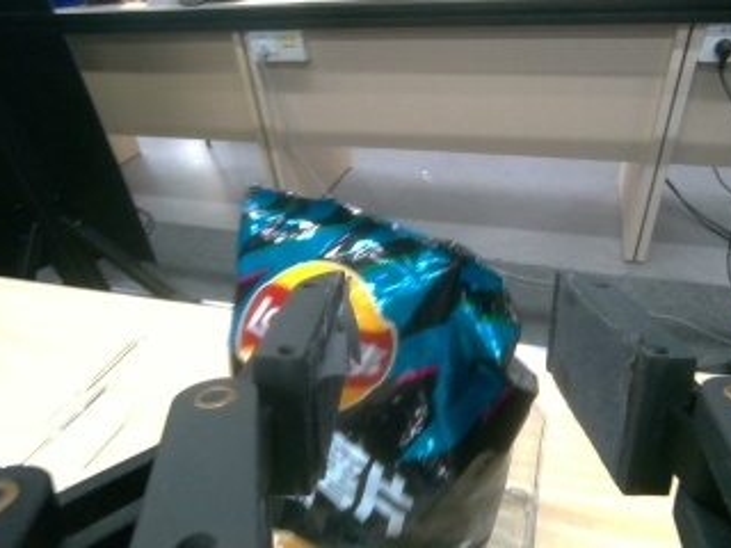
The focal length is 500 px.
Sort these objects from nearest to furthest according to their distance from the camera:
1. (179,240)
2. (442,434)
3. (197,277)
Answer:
(442,434) → (197,277) → (179,240)

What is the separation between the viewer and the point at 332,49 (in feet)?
4.524

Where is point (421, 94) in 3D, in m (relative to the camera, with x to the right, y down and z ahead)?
(0.159, -0.502, 1.383)

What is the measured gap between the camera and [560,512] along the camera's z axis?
0.907ft

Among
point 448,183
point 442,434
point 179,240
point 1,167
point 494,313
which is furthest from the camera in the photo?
point 448,183

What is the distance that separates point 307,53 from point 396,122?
311 mm

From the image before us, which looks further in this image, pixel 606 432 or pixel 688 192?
pixel 688 192

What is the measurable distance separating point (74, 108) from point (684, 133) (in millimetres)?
1511

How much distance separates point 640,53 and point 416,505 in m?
1.324

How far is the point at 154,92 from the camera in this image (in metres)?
1.654

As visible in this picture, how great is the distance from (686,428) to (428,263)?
0.101 m

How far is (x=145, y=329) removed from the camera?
46.1 cm

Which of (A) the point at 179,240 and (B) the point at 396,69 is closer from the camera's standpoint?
(B) the point at 396,69

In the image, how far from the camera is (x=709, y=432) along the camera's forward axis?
0.059 m

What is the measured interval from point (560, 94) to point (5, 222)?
149.7 cm

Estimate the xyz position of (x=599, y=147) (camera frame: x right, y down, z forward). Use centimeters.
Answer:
(64.3, -34.8, 131.6)

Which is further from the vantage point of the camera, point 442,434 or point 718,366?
point 718,366

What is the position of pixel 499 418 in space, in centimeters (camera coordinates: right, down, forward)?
(4.3, 4.6, 15.5)

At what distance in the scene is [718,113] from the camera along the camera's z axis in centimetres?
114.8

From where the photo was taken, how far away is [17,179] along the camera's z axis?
4.321ft

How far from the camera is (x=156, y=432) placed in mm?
363

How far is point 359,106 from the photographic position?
4.793 feet

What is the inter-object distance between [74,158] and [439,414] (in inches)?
56.78
